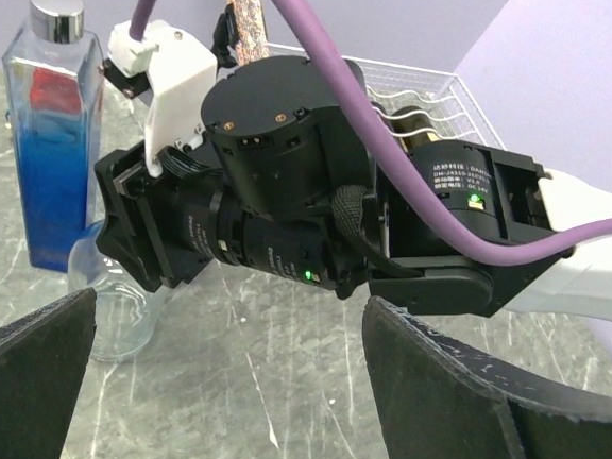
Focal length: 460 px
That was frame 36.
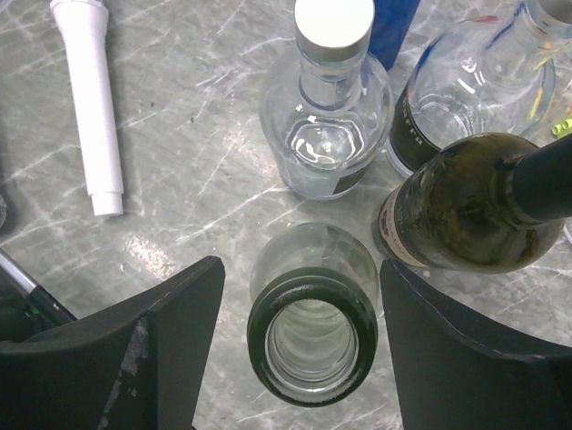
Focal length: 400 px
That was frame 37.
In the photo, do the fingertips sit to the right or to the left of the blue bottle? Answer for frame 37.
left
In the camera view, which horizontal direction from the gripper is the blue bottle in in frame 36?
left
